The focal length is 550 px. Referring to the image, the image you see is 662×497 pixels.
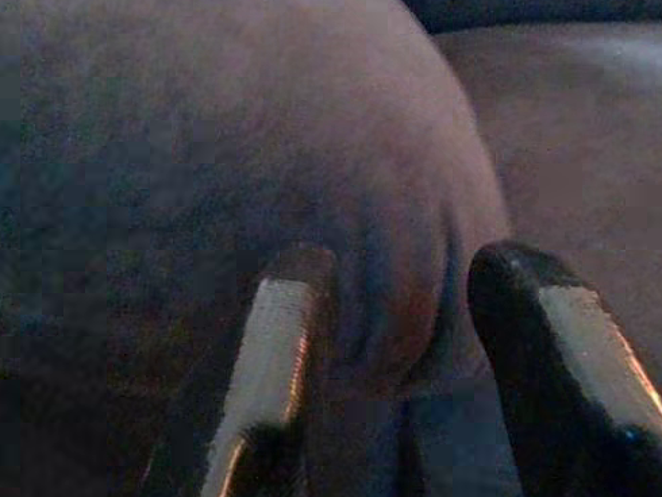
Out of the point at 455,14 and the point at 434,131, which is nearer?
the point at 434,131

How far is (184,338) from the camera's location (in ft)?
0.432

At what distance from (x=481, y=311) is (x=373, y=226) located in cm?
3.8

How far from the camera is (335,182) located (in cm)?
12.8

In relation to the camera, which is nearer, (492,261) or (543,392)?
(543,392)

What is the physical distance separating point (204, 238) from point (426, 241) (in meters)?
0.055

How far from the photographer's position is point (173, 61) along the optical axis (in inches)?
4.89

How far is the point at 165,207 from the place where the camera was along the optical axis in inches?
4.72

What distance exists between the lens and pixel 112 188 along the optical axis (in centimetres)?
11.9

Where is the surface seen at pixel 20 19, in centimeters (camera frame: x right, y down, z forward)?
(-6.7, -5.0, 12.1)

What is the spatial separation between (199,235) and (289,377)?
6.5 centimetres

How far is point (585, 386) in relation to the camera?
60 mm

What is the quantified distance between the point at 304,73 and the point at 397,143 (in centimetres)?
2.9

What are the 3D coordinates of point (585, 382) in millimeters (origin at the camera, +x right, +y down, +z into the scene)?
(29, 15, 60)

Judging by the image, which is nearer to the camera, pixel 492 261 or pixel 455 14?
pixel 492 261

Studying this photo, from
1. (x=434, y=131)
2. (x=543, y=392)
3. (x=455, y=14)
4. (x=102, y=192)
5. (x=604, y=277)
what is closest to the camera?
(x=543, y=392)

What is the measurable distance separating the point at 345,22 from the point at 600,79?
278mm

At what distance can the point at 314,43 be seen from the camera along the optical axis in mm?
143

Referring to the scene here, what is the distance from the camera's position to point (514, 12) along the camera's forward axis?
0.573m

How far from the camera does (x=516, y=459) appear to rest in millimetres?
85

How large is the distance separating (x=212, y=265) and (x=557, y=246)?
182 mm

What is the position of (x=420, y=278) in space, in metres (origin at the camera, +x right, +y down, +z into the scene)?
(0.023, 0.008, 0.139)

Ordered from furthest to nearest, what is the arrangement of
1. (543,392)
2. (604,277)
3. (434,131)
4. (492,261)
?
1. (604,277)
2. (434,131)
3. (492,261)
4. (543,392)
